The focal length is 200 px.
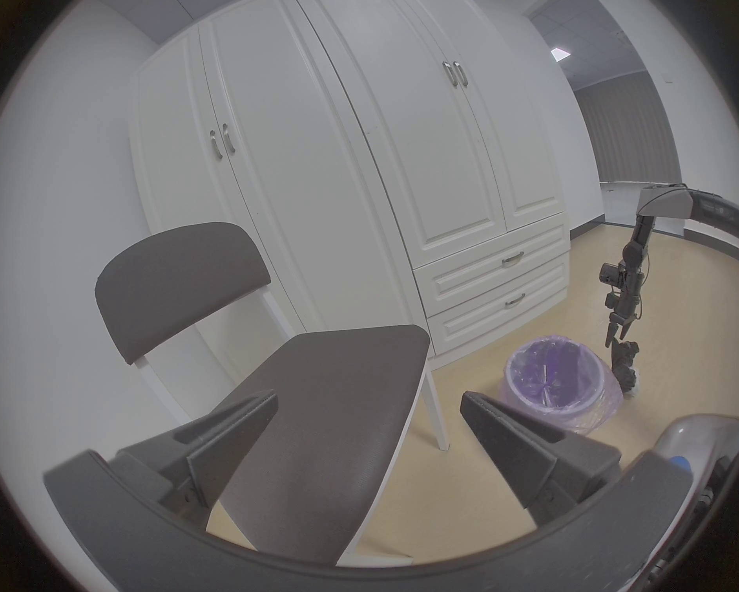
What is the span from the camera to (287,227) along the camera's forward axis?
0.555m

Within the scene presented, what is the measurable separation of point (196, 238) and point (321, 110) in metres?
0.489

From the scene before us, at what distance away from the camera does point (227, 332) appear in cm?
62.1

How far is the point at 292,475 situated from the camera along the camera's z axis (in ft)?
0.530

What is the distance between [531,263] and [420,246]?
1.650 ft

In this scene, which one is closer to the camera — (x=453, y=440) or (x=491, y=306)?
(x=453, y=440)

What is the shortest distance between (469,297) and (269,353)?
0.749 meters

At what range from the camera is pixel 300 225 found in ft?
1.835

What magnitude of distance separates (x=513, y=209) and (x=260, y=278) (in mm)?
866

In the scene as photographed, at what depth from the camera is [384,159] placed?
0.528 meters

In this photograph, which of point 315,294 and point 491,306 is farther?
point 491,306

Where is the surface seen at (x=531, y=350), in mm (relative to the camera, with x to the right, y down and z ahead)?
(414, 138, 424)

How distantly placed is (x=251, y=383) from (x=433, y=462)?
1.735 feet

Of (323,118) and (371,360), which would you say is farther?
(323,118)

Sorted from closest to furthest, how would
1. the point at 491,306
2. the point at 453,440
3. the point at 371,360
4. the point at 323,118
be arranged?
1. the point at 371,360
2. the point at 323,118
3. the point at 453,440
4. the point at 491,306

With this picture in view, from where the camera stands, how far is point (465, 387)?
2.200 ft

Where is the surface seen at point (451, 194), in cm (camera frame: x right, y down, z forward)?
(26.1, -32.4, 58.3)

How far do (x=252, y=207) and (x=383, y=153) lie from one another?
0.416 meters

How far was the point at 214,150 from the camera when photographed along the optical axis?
44.0 centimetres

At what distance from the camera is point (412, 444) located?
1.789ft

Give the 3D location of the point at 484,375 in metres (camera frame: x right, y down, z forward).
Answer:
(0.436, 0.299, 0.677)

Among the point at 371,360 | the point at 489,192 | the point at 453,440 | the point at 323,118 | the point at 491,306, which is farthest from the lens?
the point at 491,306

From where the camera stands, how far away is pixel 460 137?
52.4 centimetres
